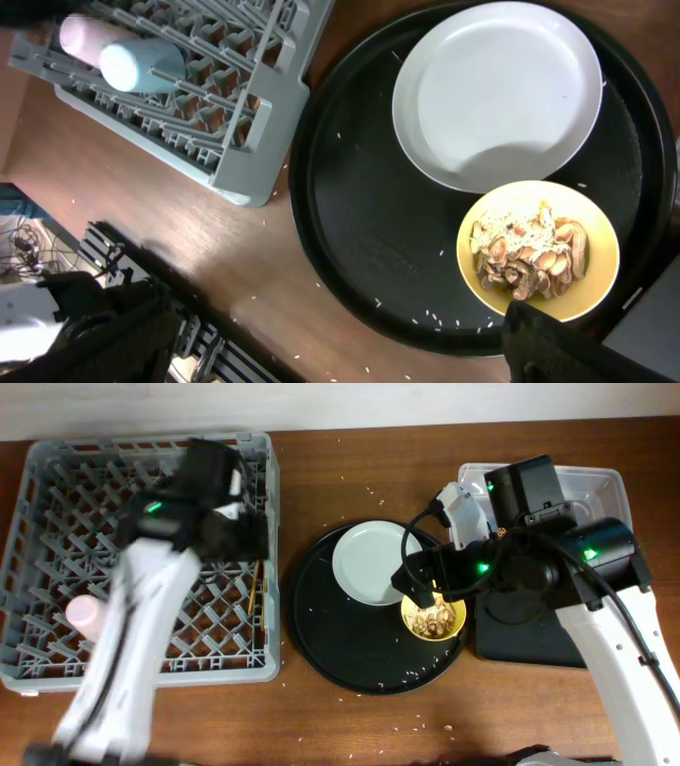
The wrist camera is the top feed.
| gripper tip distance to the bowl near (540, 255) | 28.7 centimeters |
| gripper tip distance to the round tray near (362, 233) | 31.1 centimeters |
